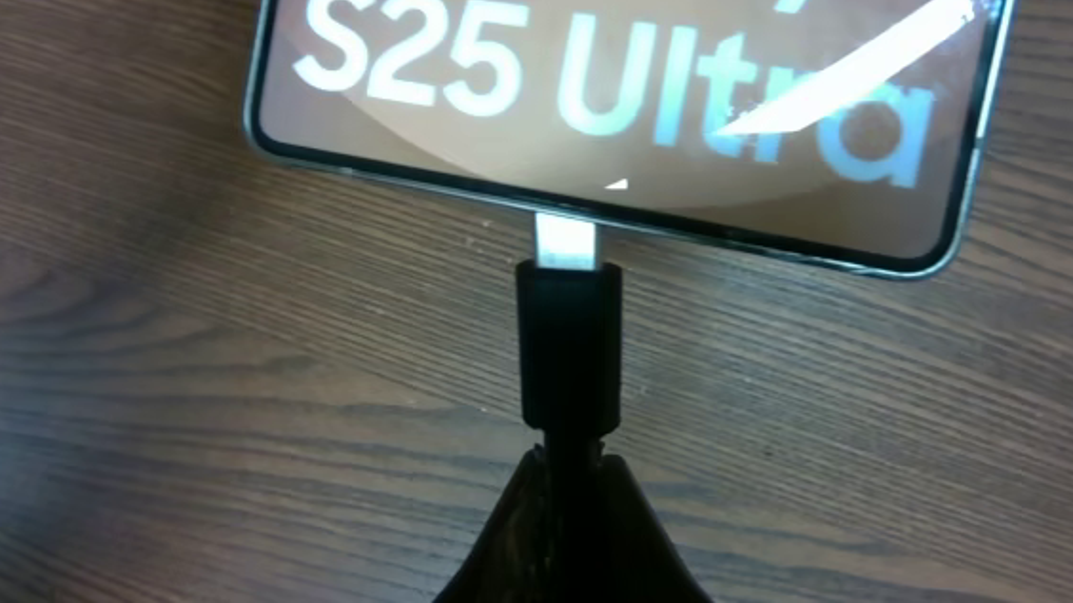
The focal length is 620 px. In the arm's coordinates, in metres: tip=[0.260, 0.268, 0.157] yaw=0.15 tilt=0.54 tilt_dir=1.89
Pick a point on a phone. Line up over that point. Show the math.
Phone: pixel (699, 78)
Going straight down, the gripper lands at: (632, 382)
Offset right in the image ≈ 0.015 m
Offset up in the image ≈ 0.048 m
Image right, in the arm's axes = (cos(yaw), sin(yaw)) = (cos(0.15), sin(0.15)) = (0.989, 0.149)
Image up, in the arm's axes = (-sin(yaw), cos(yaw)) = (-0.149, 0.989)
Move = offset right · image right + offset up · image up = 0.015 · (0.989, 0.149) + 0.048 · (-0.149, 0.989) = (0.008, 0.050) m
Target = tip + move = (0.260, 0.268) + (0.008, 0.050) = (0.268, 0.318) m
Distance to move = √(0.008² + 0.050²) = 0.051 m
Already lined up (within 0.02 m)? 0.051 ≥ 0.02, so no
